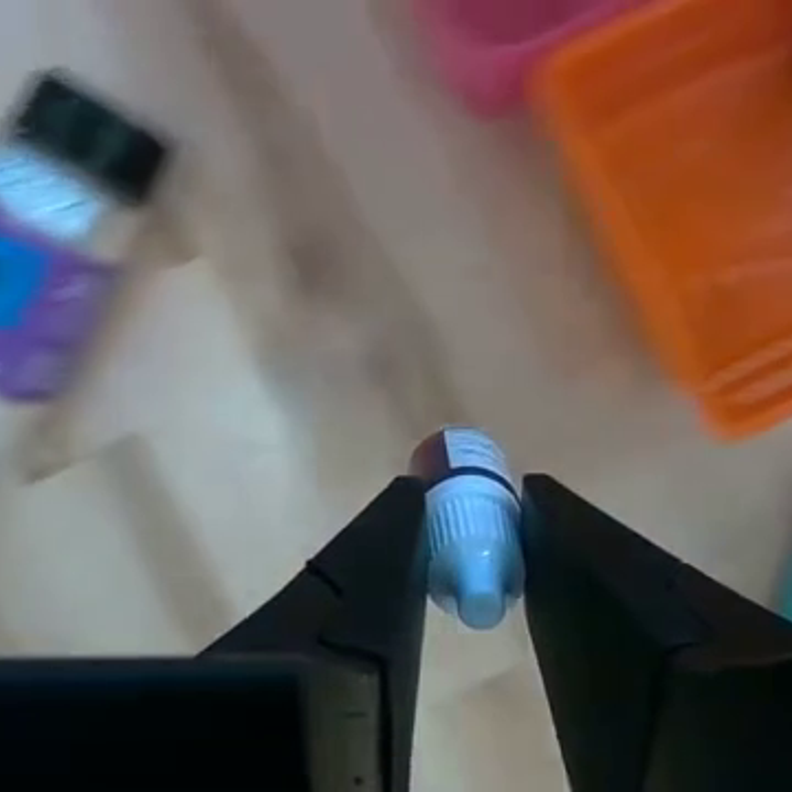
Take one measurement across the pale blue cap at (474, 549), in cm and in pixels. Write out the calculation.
Real size ≈ 2.2 cm
Endpoints: (472, 473), (478, 627)
Size in pixels = √((478 - 472)² + (627 - 473)²) = 154 px
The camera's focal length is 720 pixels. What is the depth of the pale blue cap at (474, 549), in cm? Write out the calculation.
Distance = focal length × real size / size in pixels = 720 × 2.2 / 154 = 10.3 cm
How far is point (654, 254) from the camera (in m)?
0.239
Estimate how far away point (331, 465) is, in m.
0.243
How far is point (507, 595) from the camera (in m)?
0.096
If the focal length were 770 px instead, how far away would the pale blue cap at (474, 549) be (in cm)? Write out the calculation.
Distance = focal length × real size / size in pixels = 770 × 2.2 / 154 = 11.0 cm
